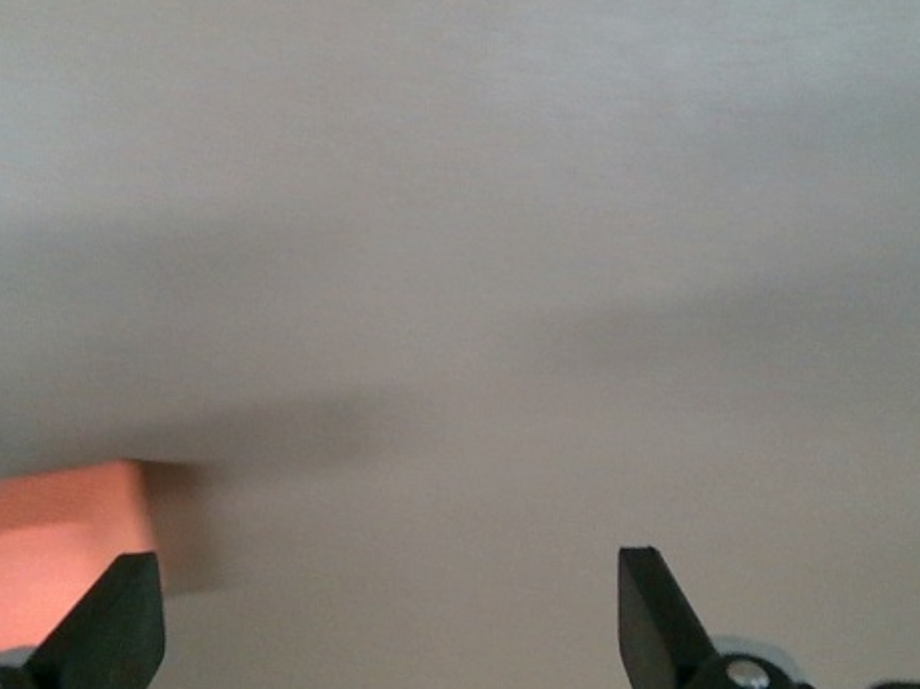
Along the hand's own axes, what displacement gets it to the orange block in cm?
14.4 cm to the left, then 5.7 cm down, then 11.1 cm forward
